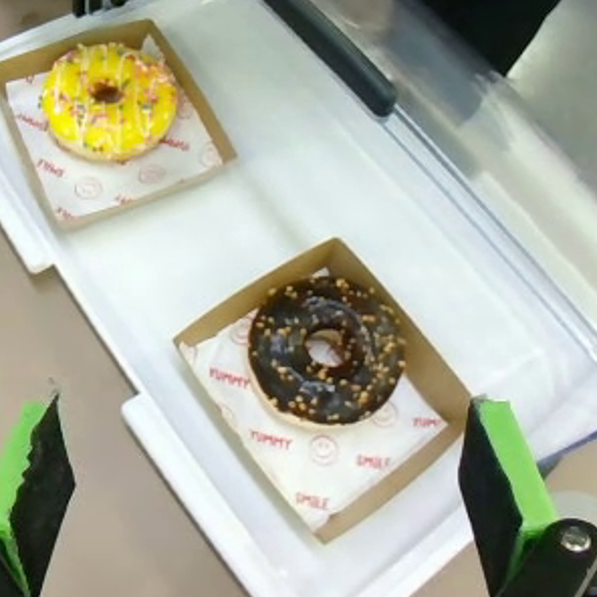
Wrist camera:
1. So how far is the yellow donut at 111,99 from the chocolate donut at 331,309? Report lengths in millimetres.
211 mm
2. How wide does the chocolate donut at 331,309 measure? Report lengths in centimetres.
9.2 cm
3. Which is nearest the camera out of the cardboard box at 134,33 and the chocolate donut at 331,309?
the chocolate donut
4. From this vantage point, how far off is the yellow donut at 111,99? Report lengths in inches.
19.6 in
